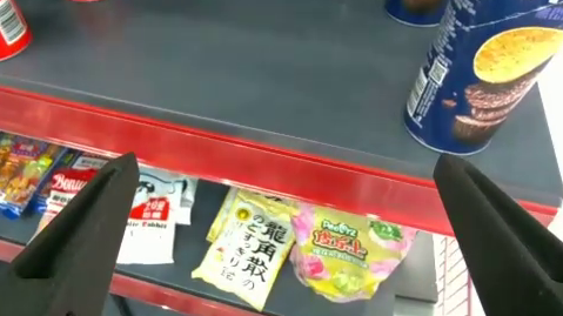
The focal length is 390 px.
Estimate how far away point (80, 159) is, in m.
0.79
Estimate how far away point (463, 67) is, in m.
0.23
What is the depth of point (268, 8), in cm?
40.4
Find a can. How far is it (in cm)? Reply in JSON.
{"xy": [516, 11], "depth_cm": 19.5}
